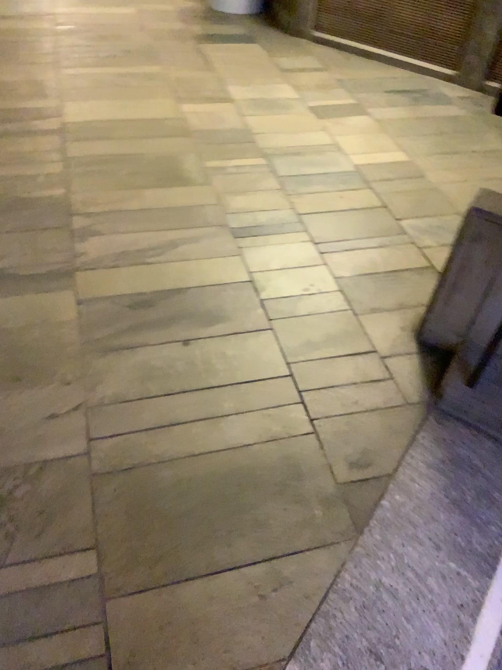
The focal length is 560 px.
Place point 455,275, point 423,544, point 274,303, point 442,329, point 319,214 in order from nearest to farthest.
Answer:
1. point 423,544
2. point 455,275
3. point 442,329
4. point 274,303
5. point 319,214

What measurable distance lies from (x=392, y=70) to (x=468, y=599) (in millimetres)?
3309

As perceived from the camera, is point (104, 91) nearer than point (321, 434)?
No

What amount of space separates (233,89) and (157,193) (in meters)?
1.25

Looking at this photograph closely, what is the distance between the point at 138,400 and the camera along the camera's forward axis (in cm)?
158

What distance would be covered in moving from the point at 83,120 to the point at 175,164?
2.08ft

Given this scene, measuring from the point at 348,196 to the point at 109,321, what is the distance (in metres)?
1.26

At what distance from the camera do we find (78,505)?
4.40 ft

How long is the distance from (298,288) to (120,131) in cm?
139

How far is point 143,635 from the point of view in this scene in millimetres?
1155

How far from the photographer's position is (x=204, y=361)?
1708 millimetres

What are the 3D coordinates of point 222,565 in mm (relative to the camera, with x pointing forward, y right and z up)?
(1271, -63, -539)

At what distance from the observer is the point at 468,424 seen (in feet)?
5.24

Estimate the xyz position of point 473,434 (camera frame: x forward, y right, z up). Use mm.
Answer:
(1587, 634, -302)

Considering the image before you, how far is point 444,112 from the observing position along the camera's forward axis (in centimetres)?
323

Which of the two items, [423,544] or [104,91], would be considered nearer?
[423,544]

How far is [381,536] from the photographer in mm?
1353

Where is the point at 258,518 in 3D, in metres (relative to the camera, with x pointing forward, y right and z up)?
(1.36, 0.02, -0.46)

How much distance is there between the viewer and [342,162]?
2.71 meters

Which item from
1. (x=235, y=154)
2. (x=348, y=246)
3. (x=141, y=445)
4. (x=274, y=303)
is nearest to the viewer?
(x=141, y=445)

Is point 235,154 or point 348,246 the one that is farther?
point 235,154

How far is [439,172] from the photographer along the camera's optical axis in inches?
106

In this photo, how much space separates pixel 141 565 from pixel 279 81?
9.81ft
